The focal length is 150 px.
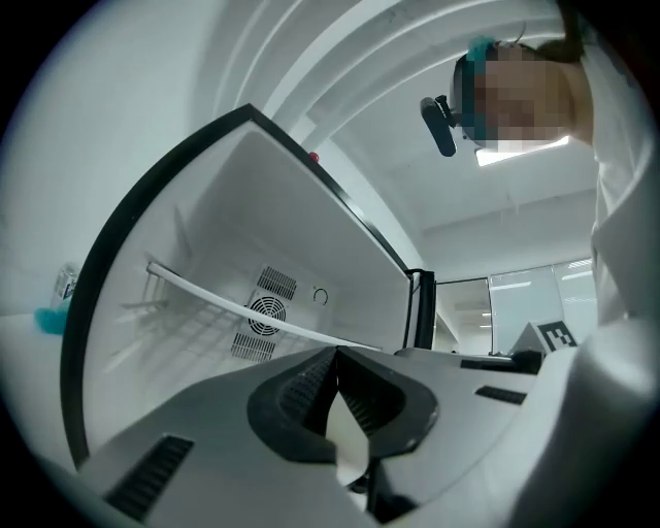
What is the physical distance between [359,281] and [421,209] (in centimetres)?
264.9

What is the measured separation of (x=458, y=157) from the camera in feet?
4.75

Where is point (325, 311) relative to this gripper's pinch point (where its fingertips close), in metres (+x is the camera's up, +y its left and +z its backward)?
(-0.066, 0.029, -0.282)

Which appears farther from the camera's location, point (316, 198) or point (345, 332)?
point (345, 332)

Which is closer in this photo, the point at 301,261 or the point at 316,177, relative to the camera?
the point at 316,177

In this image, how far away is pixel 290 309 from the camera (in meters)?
0.33

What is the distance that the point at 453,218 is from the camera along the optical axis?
2328 mm

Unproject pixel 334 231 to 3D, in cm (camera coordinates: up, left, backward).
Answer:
(5.0, -0.2, -22.3)

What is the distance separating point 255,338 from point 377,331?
9.64 inches

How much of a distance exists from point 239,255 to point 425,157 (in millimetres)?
2367

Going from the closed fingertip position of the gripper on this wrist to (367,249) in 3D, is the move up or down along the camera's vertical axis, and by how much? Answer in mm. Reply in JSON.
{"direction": "up", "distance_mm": 80}

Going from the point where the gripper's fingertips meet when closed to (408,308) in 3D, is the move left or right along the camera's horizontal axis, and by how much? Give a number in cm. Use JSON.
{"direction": "right", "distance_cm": 14.3}

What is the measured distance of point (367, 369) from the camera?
0.236 feet

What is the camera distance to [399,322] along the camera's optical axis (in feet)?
0.93

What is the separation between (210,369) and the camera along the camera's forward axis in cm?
19.1

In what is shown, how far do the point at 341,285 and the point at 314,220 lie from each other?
21.6 centimetres

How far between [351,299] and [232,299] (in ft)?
0.86

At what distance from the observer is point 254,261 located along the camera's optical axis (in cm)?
27.9

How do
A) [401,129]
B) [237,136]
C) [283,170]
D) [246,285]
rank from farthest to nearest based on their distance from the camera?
[401,129], [246,285], [283,170], [237,136]

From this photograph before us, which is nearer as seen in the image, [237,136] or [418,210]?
[237,136]

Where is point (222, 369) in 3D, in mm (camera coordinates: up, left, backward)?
(-180, 192, -204)

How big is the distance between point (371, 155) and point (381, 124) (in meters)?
0.41

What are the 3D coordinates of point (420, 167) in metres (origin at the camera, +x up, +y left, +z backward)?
(1.339, -1.180, -1.746)

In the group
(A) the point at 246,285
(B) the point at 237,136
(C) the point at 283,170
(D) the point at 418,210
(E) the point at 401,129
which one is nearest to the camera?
(B) the point at 237,136

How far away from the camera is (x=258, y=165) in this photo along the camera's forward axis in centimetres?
14.2

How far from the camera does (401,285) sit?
0.31 m

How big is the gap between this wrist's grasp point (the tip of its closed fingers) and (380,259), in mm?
175
